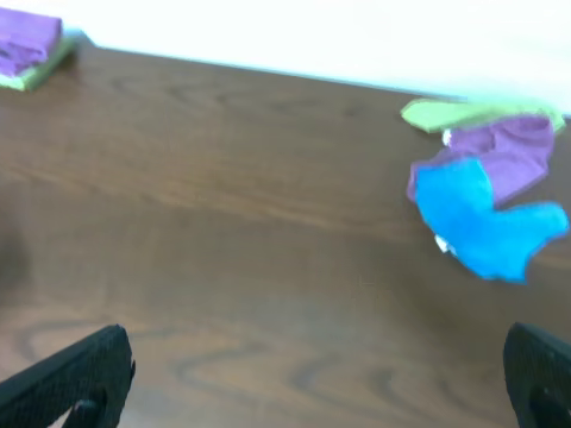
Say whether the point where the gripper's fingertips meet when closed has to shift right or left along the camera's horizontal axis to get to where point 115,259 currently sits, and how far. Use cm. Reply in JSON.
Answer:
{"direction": "left", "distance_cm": 23.4}

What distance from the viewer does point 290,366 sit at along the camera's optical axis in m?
0.459

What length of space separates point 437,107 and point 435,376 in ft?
1.546

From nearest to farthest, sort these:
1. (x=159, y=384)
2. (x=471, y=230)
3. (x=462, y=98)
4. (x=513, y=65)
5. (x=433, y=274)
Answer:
(x=159, y=384)
(x=471, y=230)
(x=433, y=274)
(x=513, y=65)
(x=462, y=98)

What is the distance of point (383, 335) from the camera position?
47.9cm

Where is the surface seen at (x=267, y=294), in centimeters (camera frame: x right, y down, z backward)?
(-2.3, 10.5, -50.9)

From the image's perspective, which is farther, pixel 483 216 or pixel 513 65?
pixel 513 65

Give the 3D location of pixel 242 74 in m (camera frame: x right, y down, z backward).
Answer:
(-0.084, -0.275, -0.766)

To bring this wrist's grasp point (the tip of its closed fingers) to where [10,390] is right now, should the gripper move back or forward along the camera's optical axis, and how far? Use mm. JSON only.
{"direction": "back", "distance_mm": 29}

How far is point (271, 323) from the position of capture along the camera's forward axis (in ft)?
1.598

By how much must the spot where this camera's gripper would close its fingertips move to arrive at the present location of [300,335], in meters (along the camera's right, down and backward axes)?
(0.013, 0.117, -0.385)

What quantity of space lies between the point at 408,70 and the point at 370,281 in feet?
1.425

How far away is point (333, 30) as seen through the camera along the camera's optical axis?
69.5 cm

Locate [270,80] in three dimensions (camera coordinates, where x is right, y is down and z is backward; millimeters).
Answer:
(-28, -261, -756)

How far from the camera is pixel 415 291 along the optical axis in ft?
1.678

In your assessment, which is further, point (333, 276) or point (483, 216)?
point (333, 276)

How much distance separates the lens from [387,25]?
2.186ft

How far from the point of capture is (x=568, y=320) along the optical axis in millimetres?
487

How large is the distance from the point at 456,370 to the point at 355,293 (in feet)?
0.502

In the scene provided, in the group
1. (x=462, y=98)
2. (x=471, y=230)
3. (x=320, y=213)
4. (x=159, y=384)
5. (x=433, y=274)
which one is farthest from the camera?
(x=462, y=98)

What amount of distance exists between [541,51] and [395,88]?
0.840 ft

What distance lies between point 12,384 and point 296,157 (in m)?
0.593

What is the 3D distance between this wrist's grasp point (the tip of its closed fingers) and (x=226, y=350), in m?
0.404

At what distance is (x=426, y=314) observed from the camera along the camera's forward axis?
1.618 ft

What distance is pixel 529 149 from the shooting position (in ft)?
1.949

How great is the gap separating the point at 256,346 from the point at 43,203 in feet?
1.255

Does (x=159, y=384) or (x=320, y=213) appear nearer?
(x=159, y=384)
